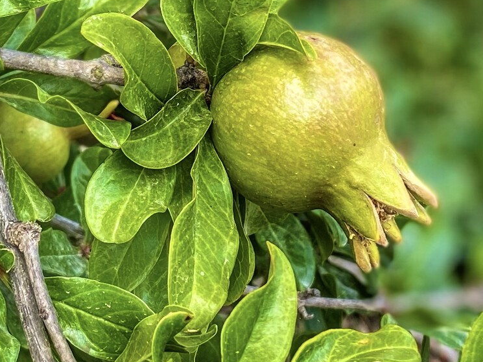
What would you say the width of the small green pomegranate at (316, 142) is (m)?
0.050 m
Could you tell me whether the green leaf at (204, 241) would fit into a gap 0.008 m wide? Reply YES or NO.
NO
Report the longest visible dimension of the small green pomegranate at (316, 142). (Unit: m)
0.071 m
The green leaf at (204, 241) — real length (m)?
0.054 m
